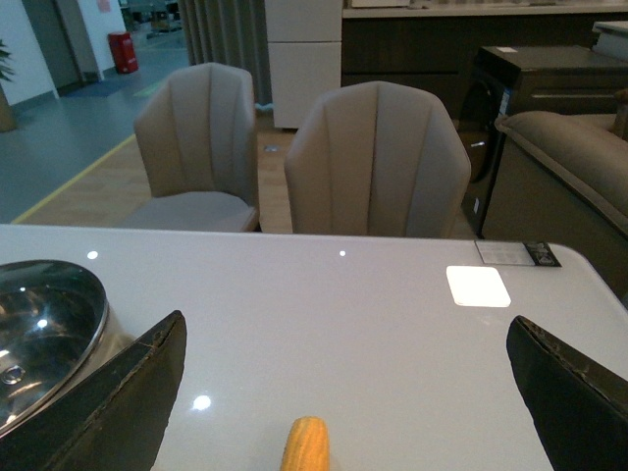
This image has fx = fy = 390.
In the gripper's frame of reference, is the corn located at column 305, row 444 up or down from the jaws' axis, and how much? Down by 28.1 centimeters.
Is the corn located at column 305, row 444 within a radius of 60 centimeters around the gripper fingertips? Yes.
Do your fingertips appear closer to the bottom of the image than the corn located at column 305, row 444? No.
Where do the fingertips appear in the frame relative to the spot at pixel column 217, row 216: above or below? Below.
